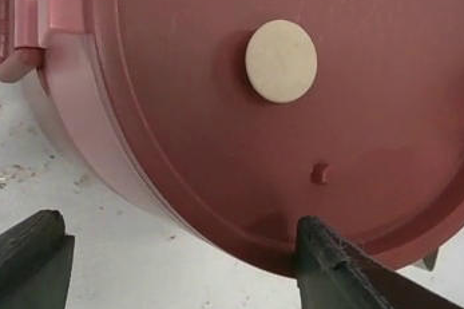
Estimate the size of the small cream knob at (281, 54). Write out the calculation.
Physical span ~ 2.1 cm
Edges: (281, 20), (281, 103)
Apparent span = 103 - 20 = 83 px
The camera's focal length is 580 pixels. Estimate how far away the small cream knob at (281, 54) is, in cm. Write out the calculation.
Depth = focal length * physical span / apparent span = 580 * 2.1 / 83 = 14.7 cm
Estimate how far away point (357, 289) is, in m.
0.093
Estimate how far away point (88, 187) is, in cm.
30.0
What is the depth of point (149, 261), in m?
0.318
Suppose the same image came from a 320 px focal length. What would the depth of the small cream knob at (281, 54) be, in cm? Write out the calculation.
Depth = focal length * physical span / apparent span = 320 * 2.1 / 83 = 8.1 cm
